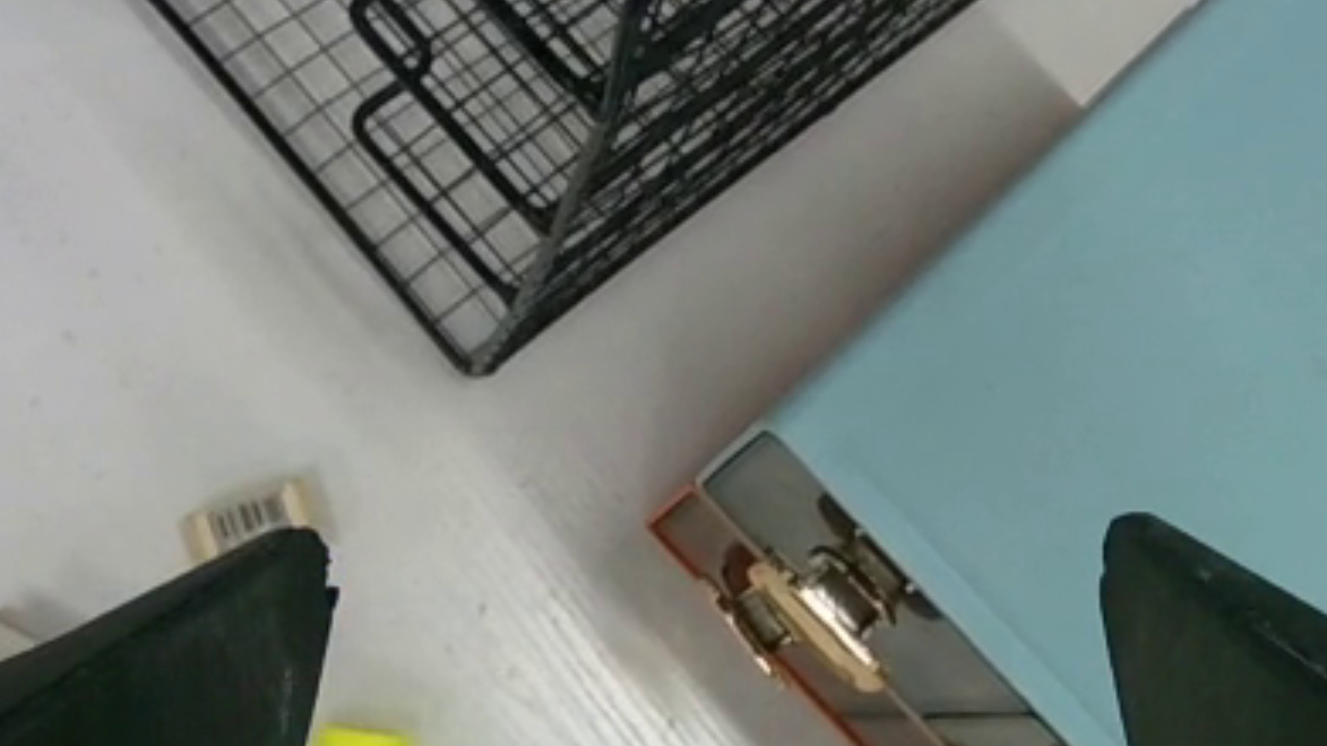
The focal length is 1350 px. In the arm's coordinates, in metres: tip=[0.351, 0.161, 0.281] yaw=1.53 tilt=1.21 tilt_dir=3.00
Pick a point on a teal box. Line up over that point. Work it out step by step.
Teal box: pixel (1264, 337)
Spot straight below the gripper: (500, 720)
Gap right in the image ≈ 0.157 m
Gap up in the image ≈ 0.077 m
Image right, in the arm's axes = (cos(yaw), sin(yaw)) = (cos(1.53), sin(1.53)) = (0.041, 0.999)
Image up, in the arm's axes = (-sin(yaw), cos(yaw)) = (-0.999, 0.041)
Move = gap right · image right + gap up · image up = 0.157 · (0.041, 0.999) + 0.077 · (-0.999, 0.041) = (-0.070, 0.160) m
Target = tip + move = (0.351, 0.161) + (-0.070, 0.160) = (0.281, 0.321) m
Length of the move = √((-0.070)² + 0.160²) = 0.175 m
Lined up to begin with (within 0.02 m)? 0.175 ≥ 0.02, so no
